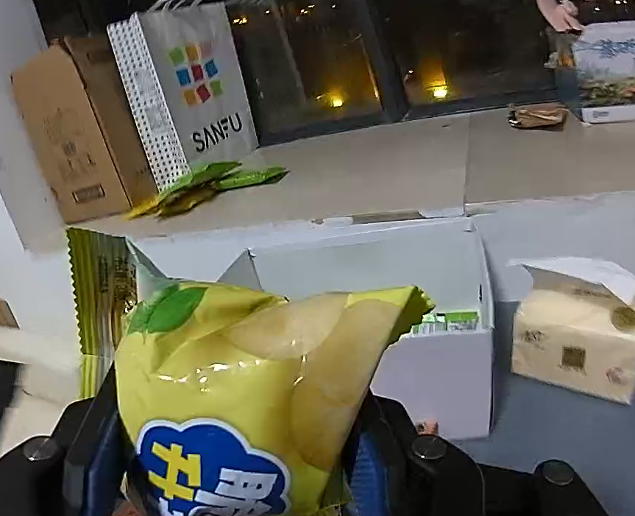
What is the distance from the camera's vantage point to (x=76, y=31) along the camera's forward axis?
1.08 metres

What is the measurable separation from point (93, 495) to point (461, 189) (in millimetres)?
541

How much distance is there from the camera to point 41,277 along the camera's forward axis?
34.98 inches

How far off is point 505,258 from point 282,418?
1.560ft

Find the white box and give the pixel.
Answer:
[429,324]

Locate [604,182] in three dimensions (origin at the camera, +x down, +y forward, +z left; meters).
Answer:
(-0.082, 0.452, -0.344)

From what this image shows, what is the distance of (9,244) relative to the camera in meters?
0.89

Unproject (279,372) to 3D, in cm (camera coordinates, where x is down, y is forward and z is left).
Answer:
(2.3, 8.8, 0.7)

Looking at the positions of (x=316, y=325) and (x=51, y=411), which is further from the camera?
(x=51, y=411)

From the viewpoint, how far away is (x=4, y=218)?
0.85m

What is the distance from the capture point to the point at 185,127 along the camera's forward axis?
35.79 inches

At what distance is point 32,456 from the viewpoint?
0.07 m

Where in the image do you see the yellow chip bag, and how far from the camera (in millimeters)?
[246, 399], 84 millimeters

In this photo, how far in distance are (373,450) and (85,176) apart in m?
0.96

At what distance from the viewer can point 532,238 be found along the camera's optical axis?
480 millimetres

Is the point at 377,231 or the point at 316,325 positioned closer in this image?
the point at 316,325

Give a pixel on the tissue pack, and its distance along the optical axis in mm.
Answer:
[580, 340], 345 mm

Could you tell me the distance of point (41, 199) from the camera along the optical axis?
90.9cm

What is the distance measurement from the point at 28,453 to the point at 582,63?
817 millimetres

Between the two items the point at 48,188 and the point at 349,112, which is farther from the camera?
the point at 349,112
